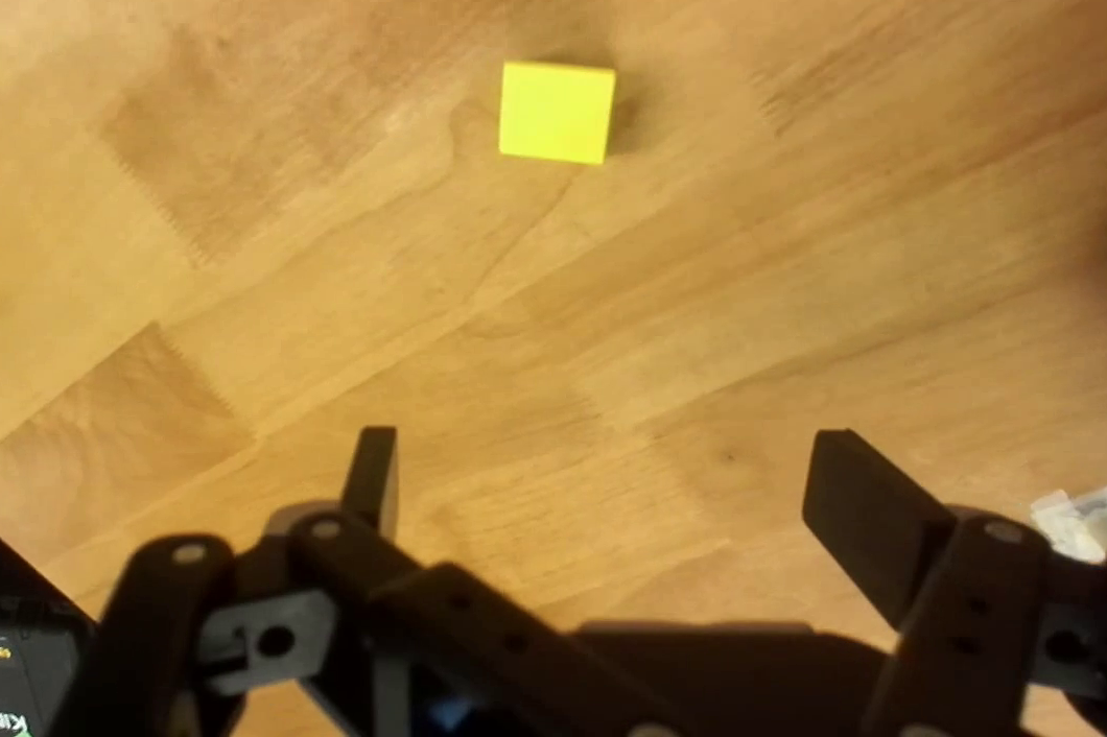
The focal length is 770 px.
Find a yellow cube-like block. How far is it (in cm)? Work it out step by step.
Pixel: (558, 96)
Edge pixels: (501, 107), (610, 117)
Span in pixels = √((610 − 501)² + (117 − 107)²) = 109 px
Physical span ≈ 3.4 cm
Depth = focal length × physical span / span in pixels = 770 × 3.4 / 109 = 24.0 cm
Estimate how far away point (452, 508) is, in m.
0.377
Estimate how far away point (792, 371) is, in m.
0.295
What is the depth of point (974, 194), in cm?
24.8
